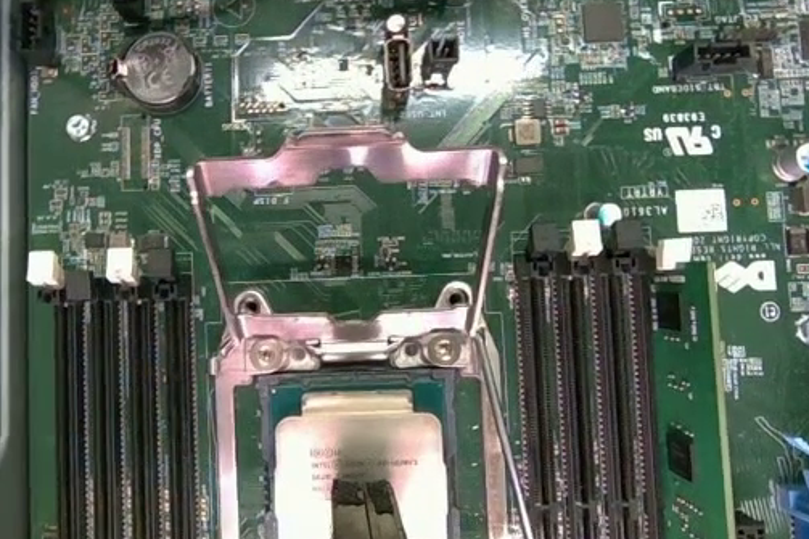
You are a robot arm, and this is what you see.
**Give me the width of the chip at column 602, row 13, please. Tell me briefly.**
I'd say 12 mm.

**How far back from the lens is the chip at column 602, row 13? Tell me briefly.**
Maybe 174 mm.

